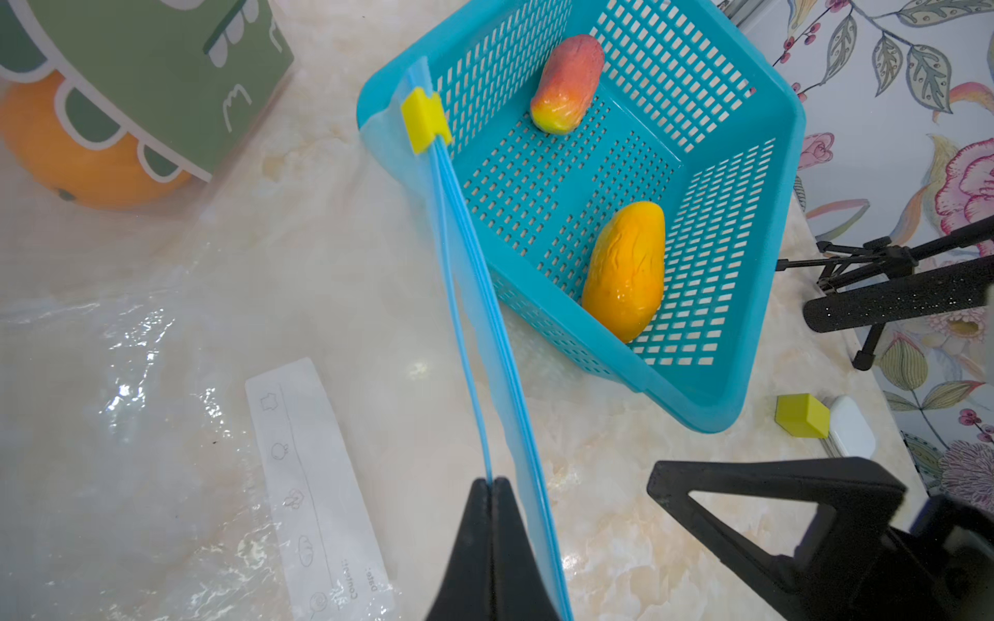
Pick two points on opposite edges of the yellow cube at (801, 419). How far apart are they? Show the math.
Real size ≈ 4.1 cm
Edges: (801, 437), (803, 393)
Apparent size = √((803 − 801)² + (437 − 393)²) = 44 px
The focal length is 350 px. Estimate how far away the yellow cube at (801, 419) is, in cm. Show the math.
Depth = focal length × real size / apparent size = 350 × 4.1 / 44 = 32.6 cm
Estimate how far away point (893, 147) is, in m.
0.461
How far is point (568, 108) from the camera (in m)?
0.308
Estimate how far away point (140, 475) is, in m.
0.181
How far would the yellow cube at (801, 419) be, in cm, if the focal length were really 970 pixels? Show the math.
Depth = focal length × real size / apparent size = 970 × 4.1 / 44 = 90.4 cm
